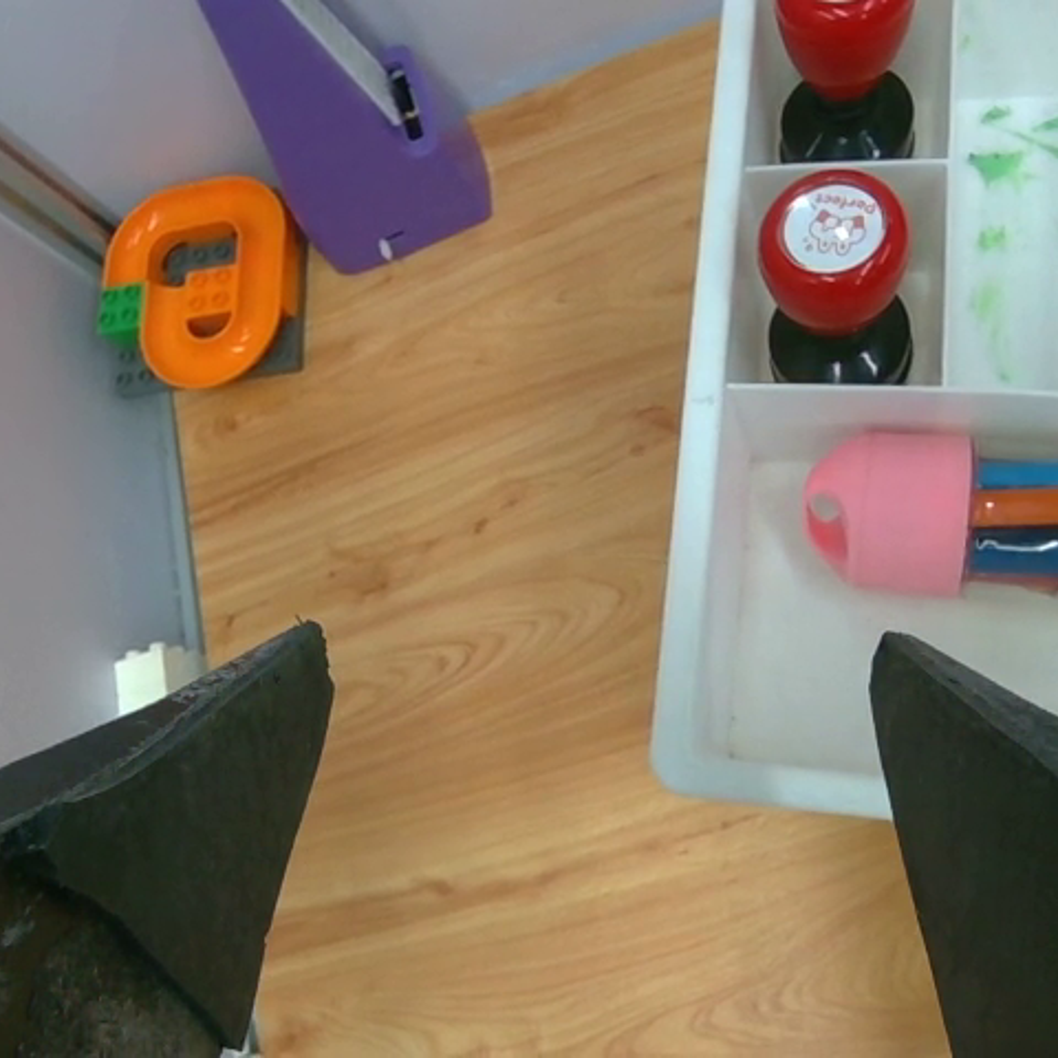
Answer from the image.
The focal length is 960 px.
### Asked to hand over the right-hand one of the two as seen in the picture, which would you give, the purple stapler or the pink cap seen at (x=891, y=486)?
the pink cap

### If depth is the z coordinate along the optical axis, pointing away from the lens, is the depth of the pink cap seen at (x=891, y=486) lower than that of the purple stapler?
yes

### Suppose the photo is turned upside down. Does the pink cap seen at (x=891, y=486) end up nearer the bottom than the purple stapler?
no

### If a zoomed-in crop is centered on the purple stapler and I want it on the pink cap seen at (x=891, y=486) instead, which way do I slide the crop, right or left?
right

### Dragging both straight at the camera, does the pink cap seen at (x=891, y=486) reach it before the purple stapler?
yes

